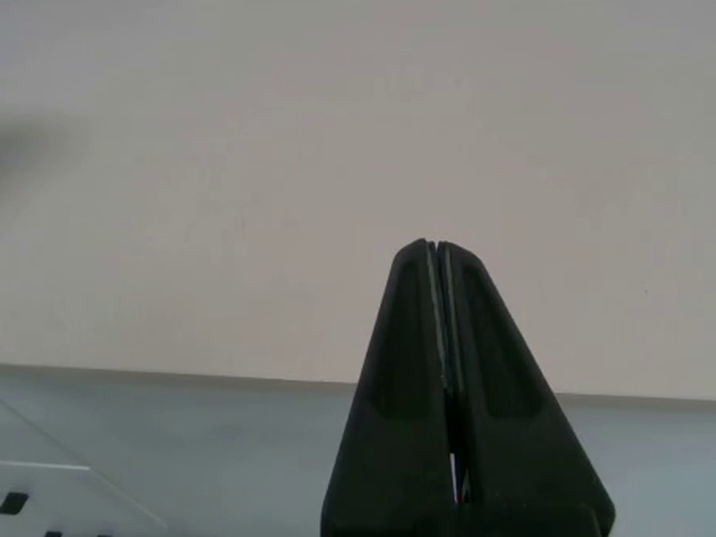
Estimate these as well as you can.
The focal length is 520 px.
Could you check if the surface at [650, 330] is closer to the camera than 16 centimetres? No
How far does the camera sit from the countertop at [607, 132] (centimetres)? 39.2 centimetres
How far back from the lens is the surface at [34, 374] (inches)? 13.6 inches
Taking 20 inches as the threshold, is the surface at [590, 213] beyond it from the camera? No
